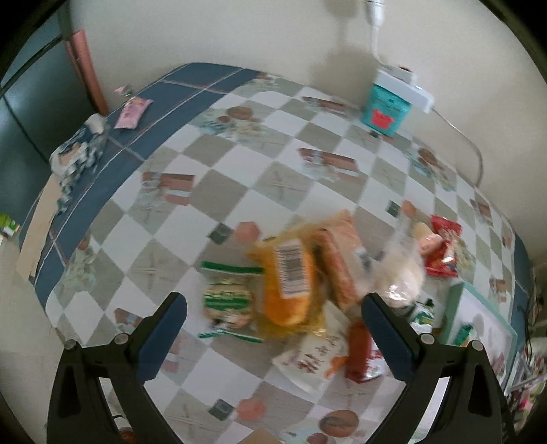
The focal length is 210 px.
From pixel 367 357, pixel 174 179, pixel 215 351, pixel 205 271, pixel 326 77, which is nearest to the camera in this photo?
pixel 367 357

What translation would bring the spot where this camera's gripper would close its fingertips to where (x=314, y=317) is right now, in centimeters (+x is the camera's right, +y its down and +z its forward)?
(4.2, 4.8, 6.4)

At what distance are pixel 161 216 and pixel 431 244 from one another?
360mm

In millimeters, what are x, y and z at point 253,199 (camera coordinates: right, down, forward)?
(-24, -44, 261)

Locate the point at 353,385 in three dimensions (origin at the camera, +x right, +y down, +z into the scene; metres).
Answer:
(0.091, 0.169, 0.178)

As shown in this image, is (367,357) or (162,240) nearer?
(367,357)

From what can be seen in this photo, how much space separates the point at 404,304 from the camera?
0.615 feet

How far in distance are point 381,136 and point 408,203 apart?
0.522 feet

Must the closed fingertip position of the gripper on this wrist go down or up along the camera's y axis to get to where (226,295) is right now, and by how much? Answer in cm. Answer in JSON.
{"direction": "down", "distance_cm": 2.4}

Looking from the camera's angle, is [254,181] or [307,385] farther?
[254,181]

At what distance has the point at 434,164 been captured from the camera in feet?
1.074

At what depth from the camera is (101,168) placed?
27.1 centimetres

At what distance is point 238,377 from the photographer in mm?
178

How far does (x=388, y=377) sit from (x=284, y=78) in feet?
1.997

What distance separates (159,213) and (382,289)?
0.923ft

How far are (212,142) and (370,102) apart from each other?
0.297m

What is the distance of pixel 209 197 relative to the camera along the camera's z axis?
10.18 inches

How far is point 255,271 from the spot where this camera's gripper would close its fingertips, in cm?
8.1

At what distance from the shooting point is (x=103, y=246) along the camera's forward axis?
0.220 metres

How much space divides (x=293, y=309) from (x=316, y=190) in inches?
6.49

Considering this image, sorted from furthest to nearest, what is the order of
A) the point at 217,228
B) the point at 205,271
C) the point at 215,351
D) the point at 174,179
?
the point at 174,179 → the point at 217,228 → the point at 205,271 → the point at 215,351

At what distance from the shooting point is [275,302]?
0.572 ft

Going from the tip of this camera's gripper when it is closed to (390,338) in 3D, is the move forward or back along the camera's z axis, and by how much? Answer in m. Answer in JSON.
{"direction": "back", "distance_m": 0.057}

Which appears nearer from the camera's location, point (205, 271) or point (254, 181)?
point (205, 271)

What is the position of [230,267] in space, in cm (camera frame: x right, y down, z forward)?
(-4.3, 3.3, 21.0)

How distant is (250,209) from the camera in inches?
10.05

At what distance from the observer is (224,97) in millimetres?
355
